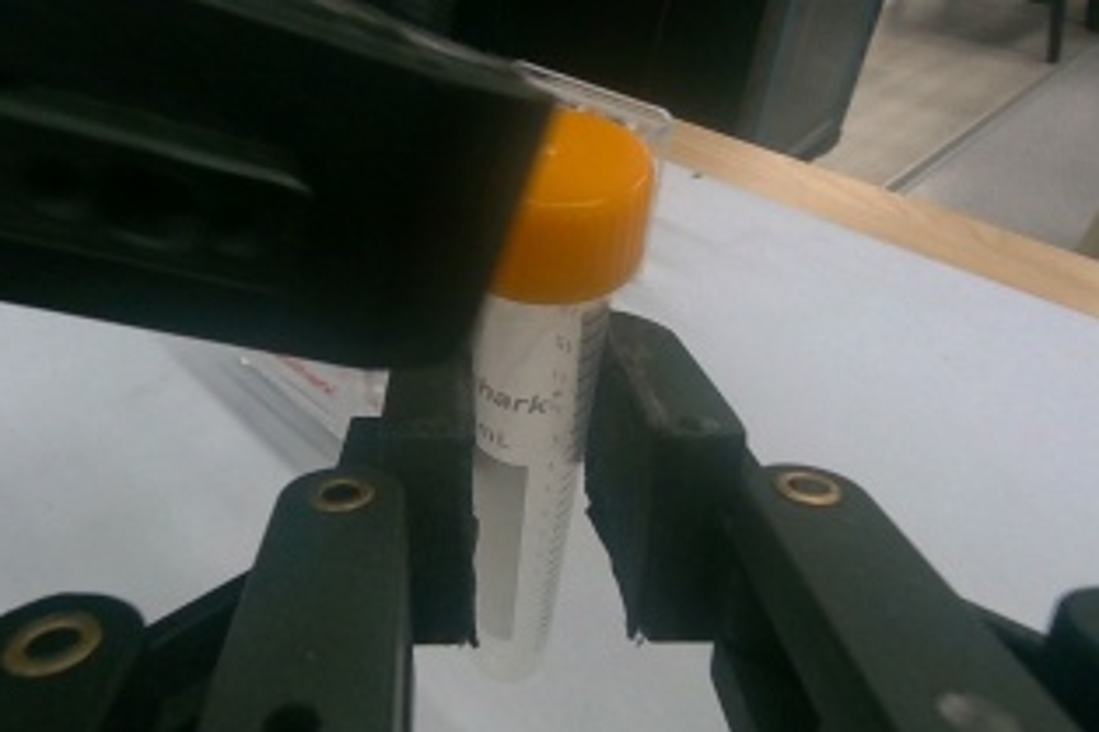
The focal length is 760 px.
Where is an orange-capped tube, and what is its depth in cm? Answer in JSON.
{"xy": [575, 239], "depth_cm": 6.8}
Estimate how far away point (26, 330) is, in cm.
29.9
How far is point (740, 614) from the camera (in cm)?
7.9
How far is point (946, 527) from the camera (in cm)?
23.2
